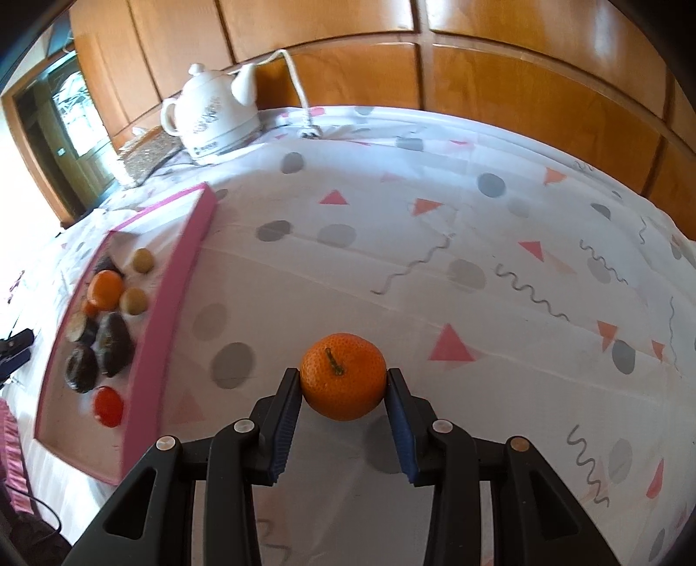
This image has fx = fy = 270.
1. closest to cam between the orange tangerine at (343, 376) and the pink-rimmed tray at (170, 314)? Answer in a sentence.
That would be the orange tangerine.
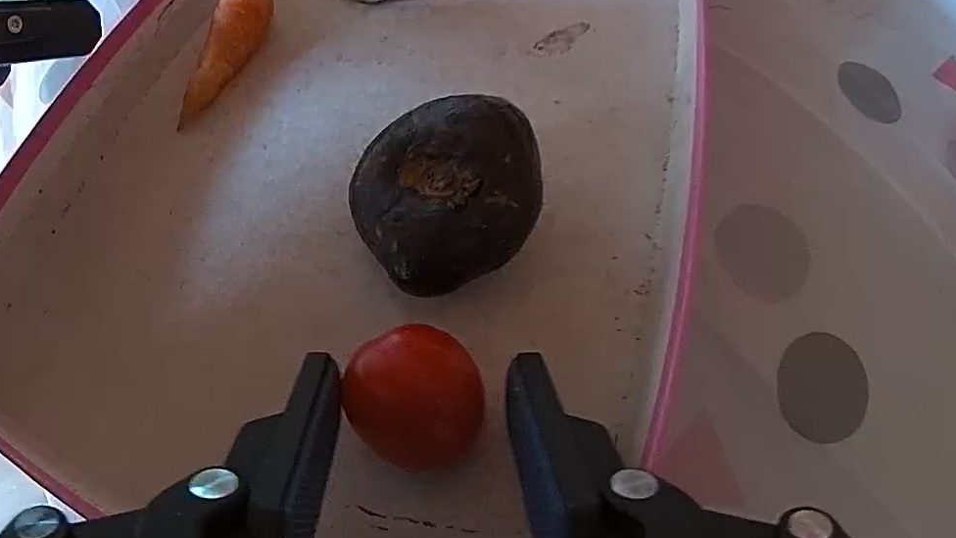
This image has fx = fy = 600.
2. closest to cam between the red tomato at (416, 395) and the shallow pink-rimmed tray at (695, 74)? Answer in a sentence.
That would be the red tomato.
